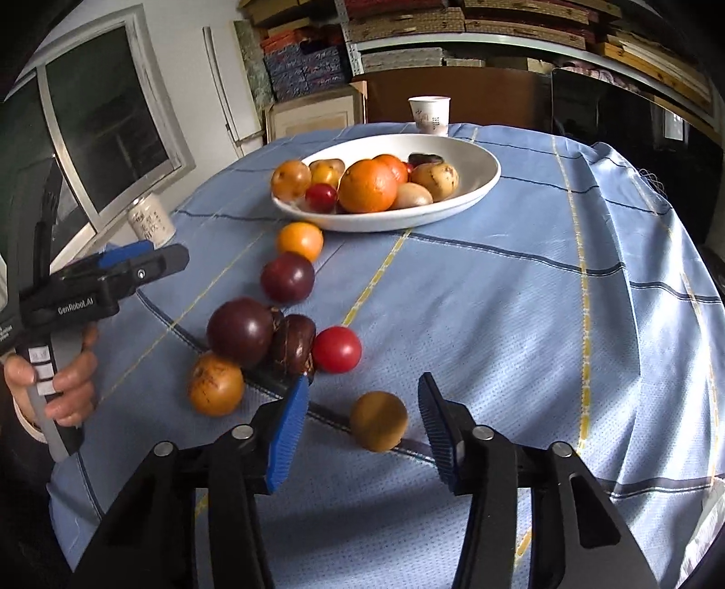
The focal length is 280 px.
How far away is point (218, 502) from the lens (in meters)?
0.046

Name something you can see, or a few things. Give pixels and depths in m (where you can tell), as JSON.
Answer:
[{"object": "white bowl", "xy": [480, 181]}, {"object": "speckled orange", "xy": [215, 384], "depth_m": 0.136}, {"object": "tan round fruit", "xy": [379, 420], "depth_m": 0.116}, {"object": "orange fruit", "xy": [300, 240], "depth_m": 0.212}, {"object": "blue-clothed counter", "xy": [521, 317], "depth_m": 0.160}, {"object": "larger dark plum", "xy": [240, 332], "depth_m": 0.131}]

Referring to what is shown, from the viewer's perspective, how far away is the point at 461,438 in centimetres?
7.3

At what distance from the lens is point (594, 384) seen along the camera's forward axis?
0.380 ft

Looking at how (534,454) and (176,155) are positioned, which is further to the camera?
(176,155)

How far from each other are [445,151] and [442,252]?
208mm

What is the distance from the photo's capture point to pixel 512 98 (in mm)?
804

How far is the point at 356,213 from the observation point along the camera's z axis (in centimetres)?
20.9

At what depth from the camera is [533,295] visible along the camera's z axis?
170 mm

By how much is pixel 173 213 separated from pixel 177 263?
0.430 meters

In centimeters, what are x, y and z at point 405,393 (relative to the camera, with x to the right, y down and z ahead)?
(2.2, 4.6, 14.6)

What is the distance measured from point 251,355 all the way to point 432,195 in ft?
0.667

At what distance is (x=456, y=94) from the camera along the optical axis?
0.914 m

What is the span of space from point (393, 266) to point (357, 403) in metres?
0.121

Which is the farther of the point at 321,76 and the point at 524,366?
the point at 321,76

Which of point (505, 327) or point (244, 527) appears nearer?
point (244, 527)

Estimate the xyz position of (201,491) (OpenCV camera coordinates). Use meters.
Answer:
(-0.093, 0.105, 0.115)

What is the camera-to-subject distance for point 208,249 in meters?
0.302
